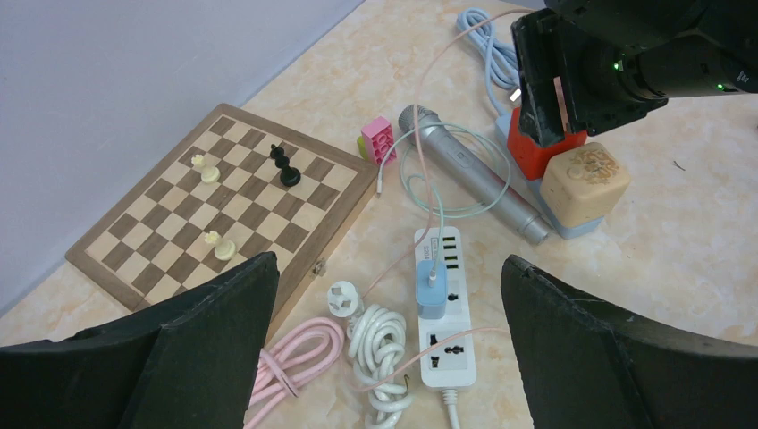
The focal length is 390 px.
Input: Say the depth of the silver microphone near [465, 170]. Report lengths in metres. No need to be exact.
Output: Approximately 0.45 m.
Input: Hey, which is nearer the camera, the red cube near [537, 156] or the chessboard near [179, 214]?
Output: Looks like the red cube.
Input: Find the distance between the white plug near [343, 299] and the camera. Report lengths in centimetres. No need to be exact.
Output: Estimated at 37 cm.
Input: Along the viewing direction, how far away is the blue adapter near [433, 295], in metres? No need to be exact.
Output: Looks like 0.33 m.
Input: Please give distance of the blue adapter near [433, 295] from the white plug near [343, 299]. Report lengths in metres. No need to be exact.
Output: About 0.09 m, straight-line.
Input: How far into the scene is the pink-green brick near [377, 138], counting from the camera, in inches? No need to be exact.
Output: Depth: 18 in.
